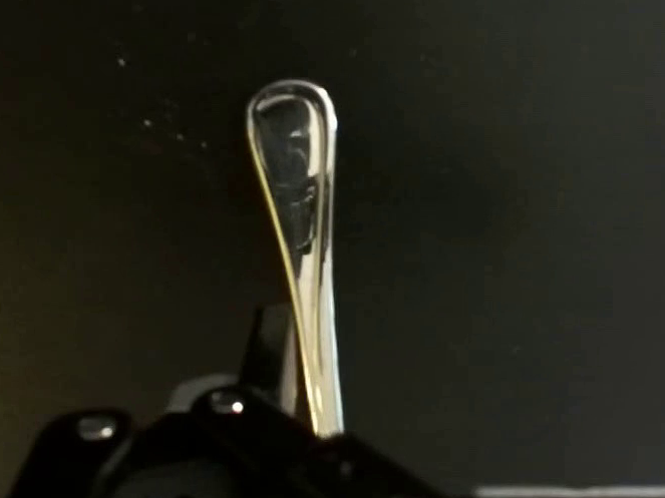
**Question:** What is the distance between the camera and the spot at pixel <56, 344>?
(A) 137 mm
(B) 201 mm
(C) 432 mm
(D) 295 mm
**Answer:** B

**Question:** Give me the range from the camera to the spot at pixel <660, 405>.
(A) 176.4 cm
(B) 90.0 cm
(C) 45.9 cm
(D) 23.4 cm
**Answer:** D

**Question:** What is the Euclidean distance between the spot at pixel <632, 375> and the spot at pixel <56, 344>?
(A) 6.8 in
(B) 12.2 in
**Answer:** A

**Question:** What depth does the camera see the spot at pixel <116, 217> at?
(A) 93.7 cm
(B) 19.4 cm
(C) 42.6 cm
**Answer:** B

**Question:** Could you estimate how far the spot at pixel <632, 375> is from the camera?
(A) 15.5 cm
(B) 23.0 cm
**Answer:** B

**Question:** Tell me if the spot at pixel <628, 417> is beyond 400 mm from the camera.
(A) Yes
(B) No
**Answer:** B

